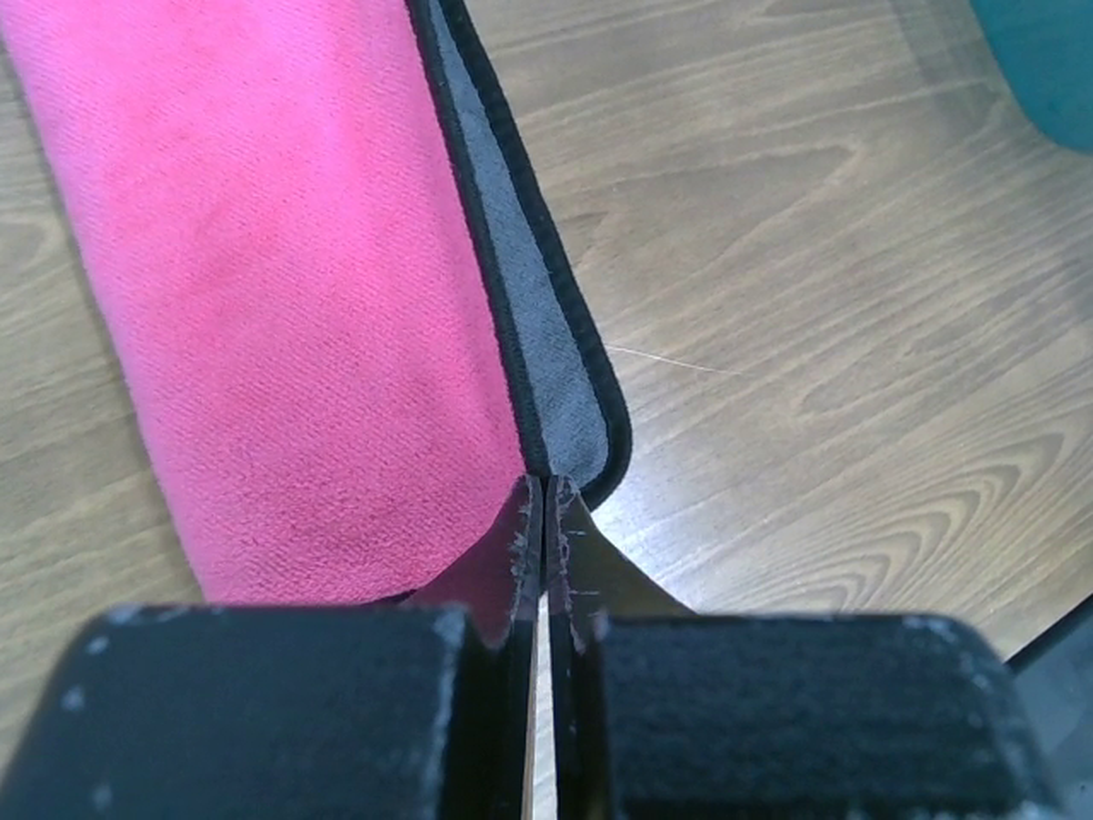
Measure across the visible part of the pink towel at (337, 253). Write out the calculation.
Physical span ≈ 11.7 cm
Edge pixels: (109, 324), (463, 215)
Apparent span = √((463 - 109)² + (324 - 215)²) = 370 px
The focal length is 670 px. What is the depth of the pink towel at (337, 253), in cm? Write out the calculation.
Depth = focal length · physical span / apparent span = 670 · 11.7 / 370 = 21.2 cm
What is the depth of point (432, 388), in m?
0.220
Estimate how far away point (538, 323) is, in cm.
24.5
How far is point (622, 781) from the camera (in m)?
0.029
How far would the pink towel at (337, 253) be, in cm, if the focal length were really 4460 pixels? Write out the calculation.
Depth = focal length · physical span / apparent span = 4460 · 11.7 / 370 = 141.0 cm
